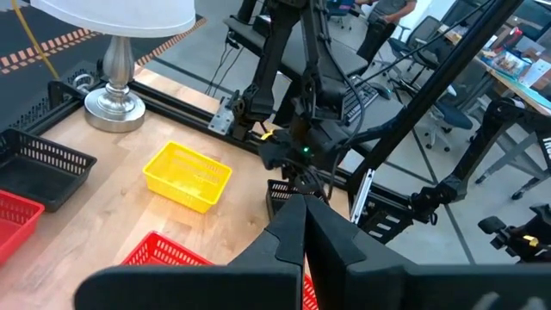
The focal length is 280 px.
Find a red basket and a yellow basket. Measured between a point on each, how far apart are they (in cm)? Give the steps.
Red basket: pixel (157, 251), depth ≈ 46.4 cm
Yellow basket: pixel (188, 177), depth ≈ 62.1 cm
Difference across the image ≈ 11.1 cm
Depth difference = 62.1 - 46.4 = 15.7 cm
Total distance = √(difference across the image² + depth difference²) = √(11.1² + 15.7²) = 19.2 cm
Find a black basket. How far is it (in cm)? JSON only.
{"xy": [45, 169], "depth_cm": 49.9}
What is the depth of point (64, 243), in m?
0.43
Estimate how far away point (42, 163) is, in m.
0.50
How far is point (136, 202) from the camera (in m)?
0.53
